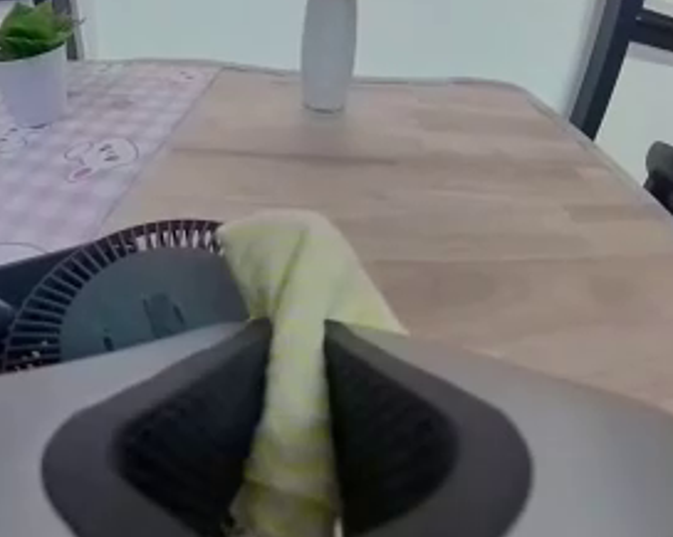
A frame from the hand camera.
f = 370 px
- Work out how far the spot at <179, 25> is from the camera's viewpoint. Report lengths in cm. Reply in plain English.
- The camera is 86 centimetres from the spot at <179, 25>.
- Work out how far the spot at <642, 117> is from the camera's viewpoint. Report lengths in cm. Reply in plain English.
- The camera is 106 centimetres from the spot at <642, 117>.
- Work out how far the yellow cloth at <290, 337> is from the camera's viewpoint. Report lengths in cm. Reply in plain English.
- The camera is 11 centimetres from the yellow cloth at <290, 337>.
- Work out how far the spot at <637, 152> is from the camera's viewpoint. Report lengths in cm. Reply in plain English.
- The camera is 116 centimetres from the spot at <637, 152>.
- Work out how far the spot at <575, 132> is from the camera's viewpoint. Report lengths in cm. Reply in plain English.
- The camera is 51 centimetres from the spot at <575, 132>.
